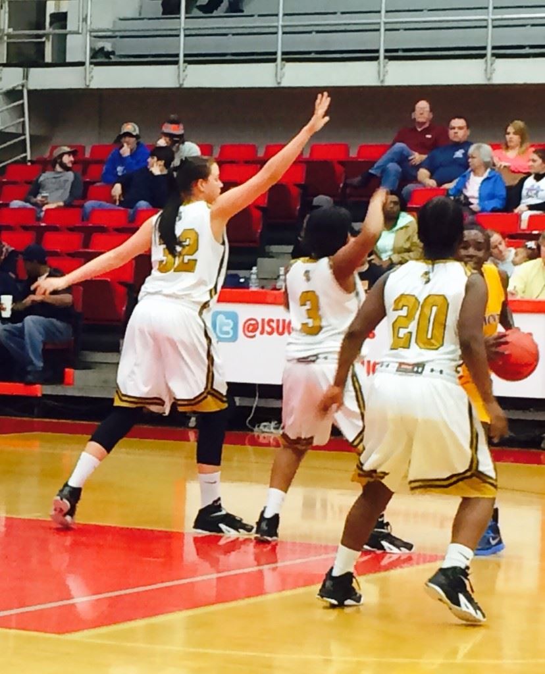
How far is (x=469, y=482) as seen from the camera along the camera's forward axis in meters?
5.08

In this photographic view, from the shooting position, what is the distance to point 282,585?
5691 millimetres

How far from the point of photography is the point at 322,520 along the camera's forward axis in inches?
297

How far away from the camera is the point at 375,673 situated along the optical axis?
4215 millimetres

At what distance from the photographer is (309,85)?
16.3 metres

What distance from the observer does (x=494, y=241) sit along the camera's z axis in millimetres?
10828

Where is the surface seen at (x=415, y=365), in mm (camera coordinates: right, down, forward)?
(528, 106, 5113)

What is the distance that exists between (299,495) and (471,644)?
3.80m

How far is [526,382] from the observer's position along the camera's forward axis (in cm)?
1099

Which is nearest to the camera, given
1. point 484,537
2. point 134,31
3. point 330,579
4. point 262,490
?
point 330,579

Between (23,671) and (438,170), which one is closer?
(23,671)

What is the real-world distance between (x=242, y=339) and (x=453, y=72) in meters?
5.19

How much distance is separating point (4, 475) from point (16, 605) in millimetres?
3978

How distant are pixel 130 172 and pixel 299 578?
1066cm

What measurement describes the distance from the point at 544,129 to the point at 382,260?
5.92m

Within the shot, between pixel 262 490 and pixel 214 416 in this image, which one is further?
pixel 262 490

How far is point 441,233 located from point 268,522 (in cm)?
210

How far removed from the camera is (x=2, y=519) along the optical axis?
7.26 metres

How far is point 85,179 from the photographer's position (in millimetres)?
17156

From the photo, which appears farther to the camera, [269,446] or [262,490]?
[269,446]

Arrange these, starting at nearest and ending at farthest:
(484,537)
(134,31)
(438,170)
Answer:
1. (484,537)
2. (438,170)
3. (134,31)

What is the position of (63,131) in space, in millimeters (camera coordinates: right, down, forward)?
(-2919, -2873, 19266)

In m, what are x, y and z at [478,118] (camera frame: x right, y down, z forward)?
(2.51, -2.65, 16.78)
